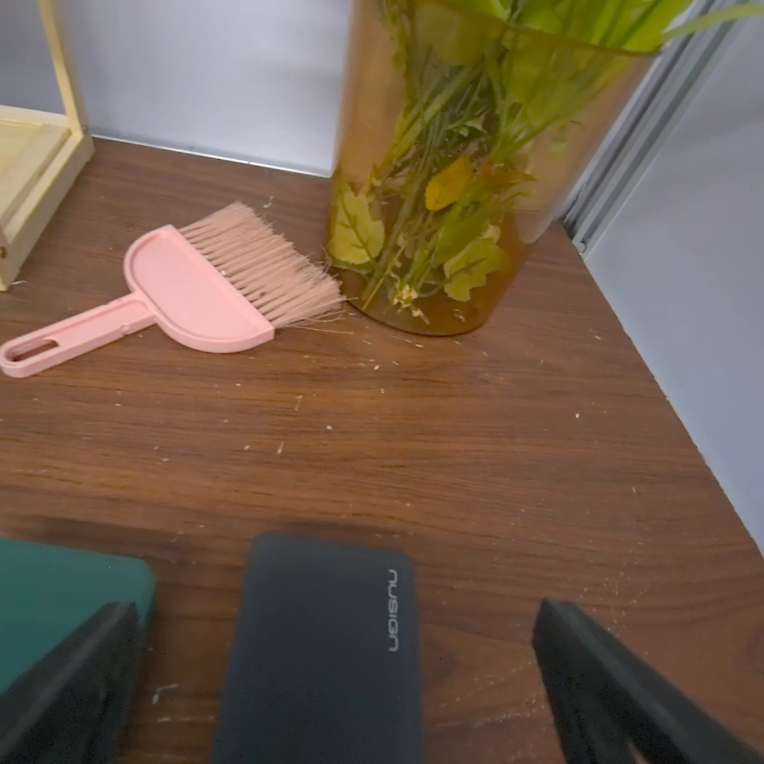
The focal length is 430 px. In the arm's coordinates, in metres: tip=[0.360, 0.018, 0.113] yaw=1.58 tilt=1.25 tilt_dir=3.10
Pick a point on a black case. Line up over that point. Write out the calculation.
Black case: at (324, 649)
Where the gripper would land: (291, 701)
Offset right in the picture ≈ 0.011 m
Offset up in the picture ≈ 0.016 m
Picture right, in the arm's axes = (cos(yaw), sin(yaw)) = (cos(1.58), sin(1.58)) = (-0.009, 1.000)
Picture up, in the arm's axes = (-sin(yaw), cos(yaw)) = (-1.000, -0.009)
Move = offset right × picture right + offset up × picture up = 0.011 × (-0.009, 1.000) + 0.016 × (-1.000, -0.009) = (-0.016, 0.011) m
Target = tip + move = (0.360, 0.018) + (-0.016, 0.011) = (0.344, 0.029) m
Distance to move = √((-0.016)² + 0.011²) = 0.019 m
Lined up before the move (within 0.02 m)? 0.019 < 0.02, so yes
